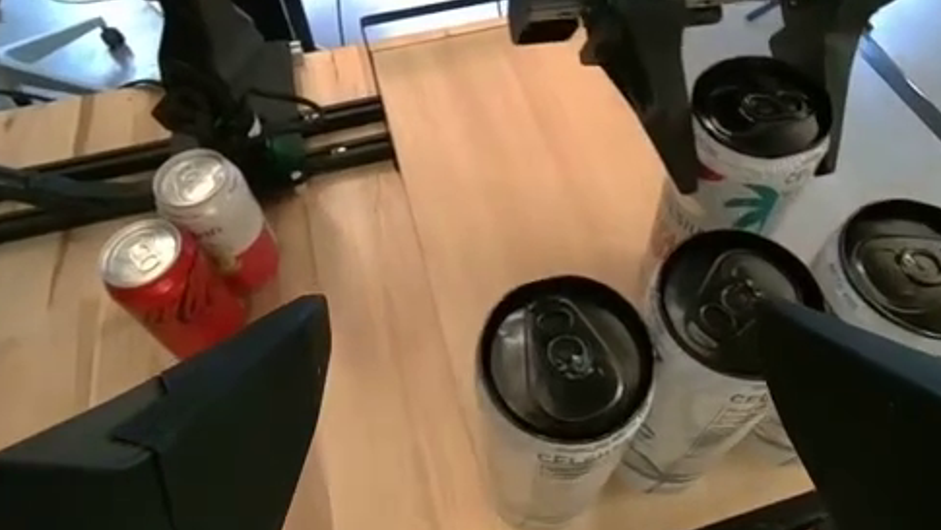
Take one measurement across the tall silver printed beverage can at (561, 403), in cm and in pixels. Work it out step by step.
True size ≈ 5.0 cm
Opposite edges: (480, 403), (648, 403)
Size in the image = 648 − 480 = 168 px
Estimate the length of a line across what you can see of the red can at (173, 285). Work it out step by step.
True size ≈ 6.0 cm
Opposite edges: (140, 319), (204, 254)
Size in the image = √((204 − 140)² + (319 − 254)²) = 91 px
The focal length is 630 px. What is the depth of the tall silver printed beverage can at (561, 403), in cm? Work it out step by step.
Depth = focal length × true size / size in the image = 630 × 5.0 / 168 = 18.8 cm
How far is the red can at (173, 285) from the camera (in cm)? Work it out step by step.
Depth = focal length × true size / size in the image = 630 × 6.0 / 91 = 41.5 cm
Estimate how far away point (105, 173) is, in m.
0.617
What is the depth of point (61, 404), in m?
0.489
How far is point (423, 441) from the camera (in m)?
0.472
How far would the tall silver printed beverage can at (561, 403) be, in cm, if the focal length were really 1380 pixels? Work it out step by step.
Depth = focal length × true size / size in the image = 1380 × 5.0 / 168 = 41.1 cm
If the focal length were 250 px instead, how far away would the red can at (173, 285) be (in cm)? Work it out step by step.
Depth = focal length × true size / size in the image = 250 × 6.0 / 91 = 16.5 cm
